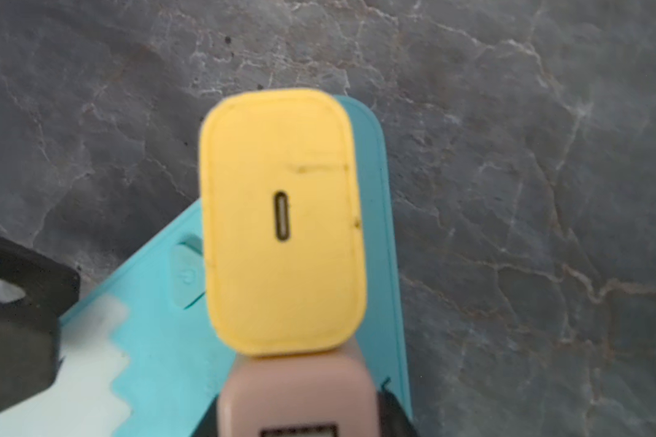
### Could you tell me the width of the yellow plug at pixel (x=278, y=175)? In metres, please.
It's about 0.027 m across.

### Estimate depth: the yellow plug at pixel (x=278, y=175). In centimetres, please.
Close to 7.1 cm.

